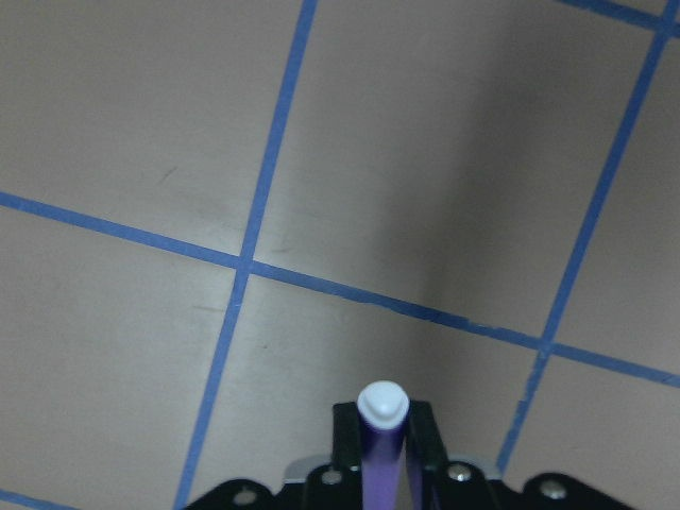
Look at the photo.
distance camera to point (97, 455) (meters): 0.40
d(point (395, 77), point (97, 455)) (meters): 0.38
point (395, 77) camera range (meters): 0.35
